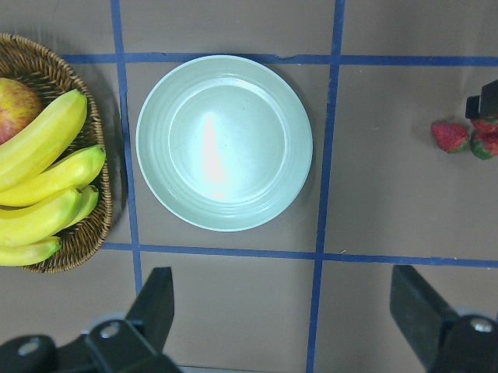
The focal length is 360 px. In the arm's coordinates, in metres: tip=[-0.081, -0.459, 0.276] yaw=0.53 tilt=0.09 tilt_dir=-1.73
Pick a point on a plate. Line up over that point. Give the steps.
Plate: at (223, 144)
Spot straight below the gripper: (283, 155)
Gap right in the image ≈ -0.069 m
Gap up in the image ≈ 0.013 m
Image right, in the arm's axes = (cos(yaw), sin(yaw)) = (cos(0.53), sin(0.53)) = (0.863, 0.506)
Image up, in the arm's axes = (-sin(yaw), cos(yaw)) = (-0.506, 0.863)
Move = gap right * image right + gap up * image up = -0.069 * (0.863, 0.506) + 0.013 * (-0.506, 0.863) = (-0.066, -0.024) m
New position = tip + move = (-0.081, -0.459) + (-0.066, -0.024) = (-0.147, -0.483) m
Distance to move = sqrt((-0.066)^2 + (-0.024)^2) = 0.070 m
Lined up to begin with (within 0.02 m)? 0.070 >= 0.02, so no
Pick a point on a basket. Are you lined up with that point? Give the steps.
Basket: at (28, 62)
Spot straight below the gripper: (283, 155)
Gap right in the image ≈ -0.282 m
Gap up in the image ≈ 0.108 m
Image right, in the arm's axes = (cos(yaw), sin(yaw)) = (cos(0.53), sin(0.53)) = (0.863, 0.506)
Image up, in the arm's axes = (-sin(yaw), cos(yaw)) = (-0.506, 0.863)
Move = gap right * image right + gap up * image up = -0.282 * (0.863, 0.506) + 0.108 * (-0.506, 0.863) = (-0.298, -0.049) m
New position = tip + move = (-0.081, -0.459) + (-0.298, -0.049) = (-0.379, -0.508) m
Distance to move = sqrt((-0.298)^2 + (-0.049)^2) = 0.302 m
Lined up (within 0.02 m)? 0.302 >= 0.02, so no
